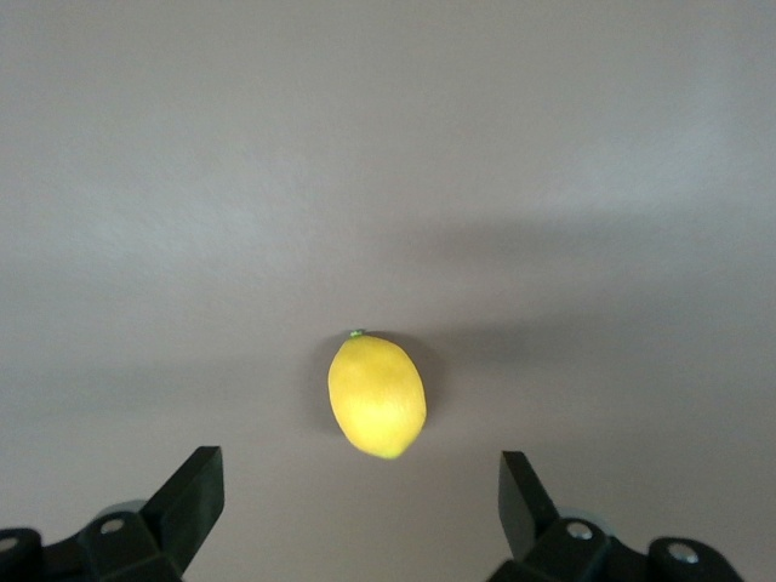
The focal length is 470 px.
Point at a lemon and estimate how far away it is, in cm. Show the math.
Location: (376, 387)
Opposite edges: (336, 355), (416, 436)
Span in the image = √((416 - 336)² + (436 - 355)²) = 114 px
True span ≈ 7.2 cm
Depth = focal length × true span / span in the image = 470 × 7.2 / 114 = 29.7 cm
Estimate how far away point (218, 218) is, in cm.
30.9
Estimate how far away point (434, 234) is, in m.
0.314
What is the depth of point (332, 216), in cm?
31.1
